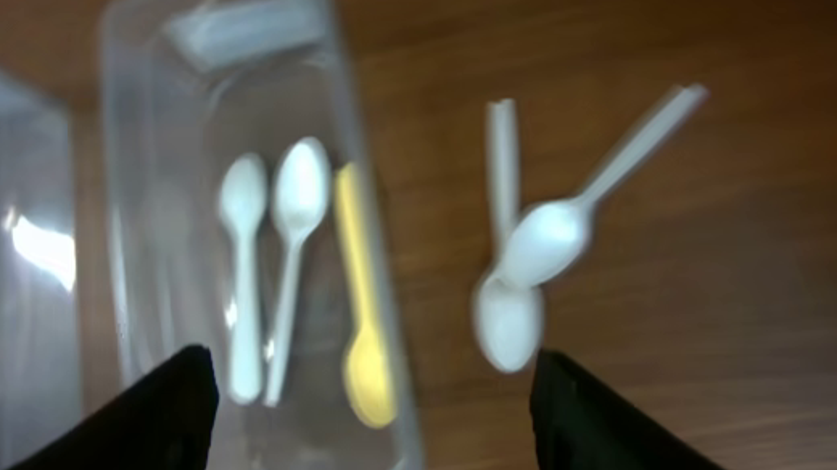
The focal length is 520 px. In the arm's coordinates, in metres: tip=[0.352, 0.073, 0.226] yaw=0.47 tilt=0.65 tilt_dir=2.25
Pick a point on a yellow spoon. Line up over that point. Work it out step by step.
Yellow spoon: pixel (362, 293)
Going straight down, the gripper lands at: (432, 314)
Gap right in the image ~ -0.042 m
Gap up in the image ~ 0.012 m
Image right, in the arm's axes = (cos(yaw), sin(yaw)) = (cos(0.47), sin(0.47)) = (0.892, 0.453)
Image up, in the arm's axes = (-sin(yaw), cos(yaw)) = (-0.453, 0.892)
Move = gap right * image right + gap up * image up = -0.042 * (0.892, 0.453) + 0.012 * (-0.453, 0.892) = (-0.043, -0.008) m
Target = tip + move = (0.352, 0.073) + (-0.043, -0.008) = (0.309, 0.065) m
Length of the move = sqrt((-0.043)**2 + (-0.008)**2) = 0.044 m
Lined up already (within 0.02 m)? 0.044 >= 0.02, so no
